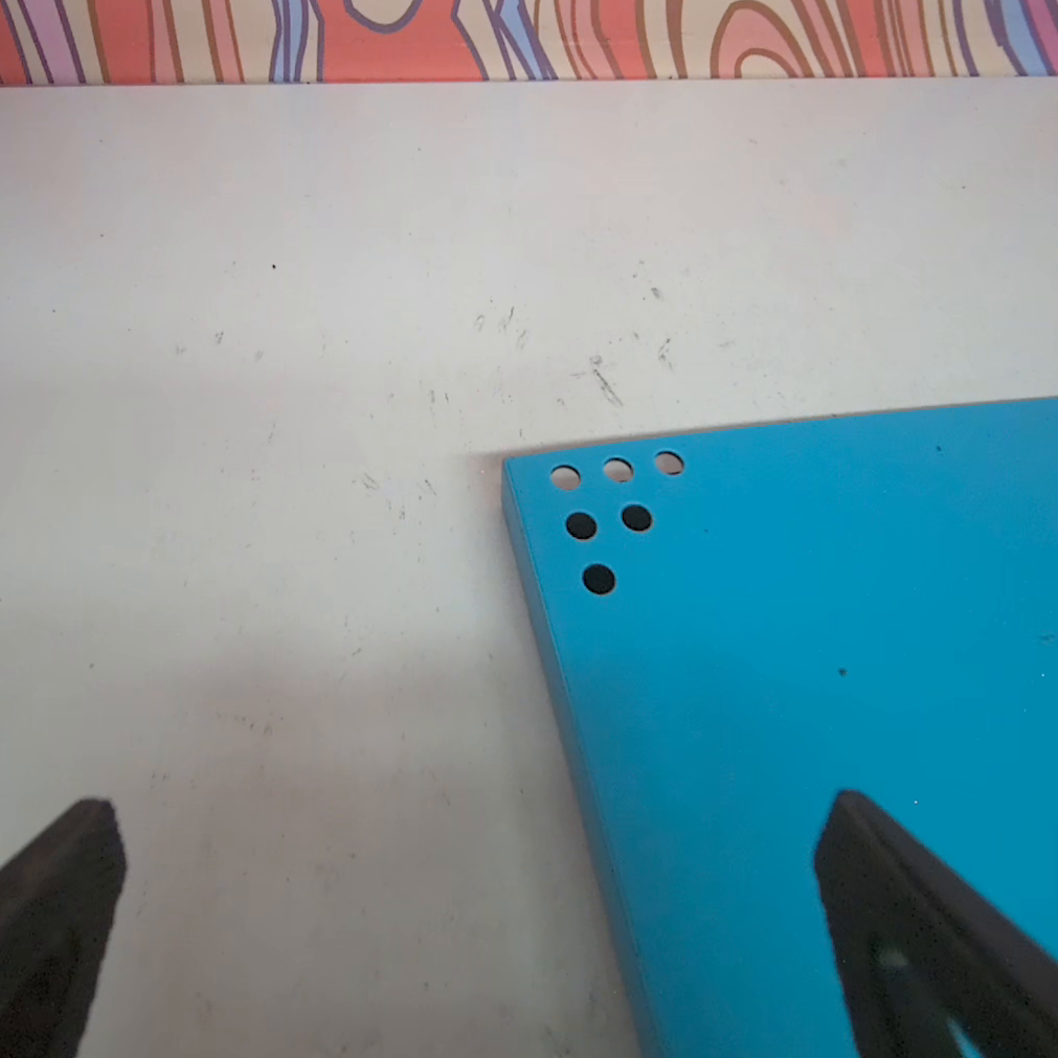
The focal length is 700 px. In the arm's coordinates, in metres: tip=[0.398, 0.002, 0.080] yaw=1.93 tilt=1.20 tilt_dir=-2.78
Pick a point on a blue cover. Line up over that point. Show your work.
Blue cover: pixel (1027, 617)
Spot straight below the gripper: (445, 947)
Offset right in the picture ≈ 0.145 m
Offset up in the picture ≈ 0.061 m
Picture right, in the arm's axes = (cos(yaw), sin(yaw)) = (cos(1.93), sin(1.93)) = (-0.352, 0.936)
Picture up, in the arm's axes = (-sin(yaw), cos(yaw)) = (-0.936, -0.352)
Move = offset right × picture right + offset up × picture up = 0.145 × (-0.352, 0.936) + 0.061 × (-0.936, -0.352) = (-0.108, 0.114) m
Goal = tip + move = (0.398, 0.002) + (-0.108, 0.114) = (0.290, 0.116) m
Length of the move = √((-0.108)² + 0.114²) = 0.157 m
Lined up before the move (within 0.02 m)? 0.157 ≥ 0.02, so no
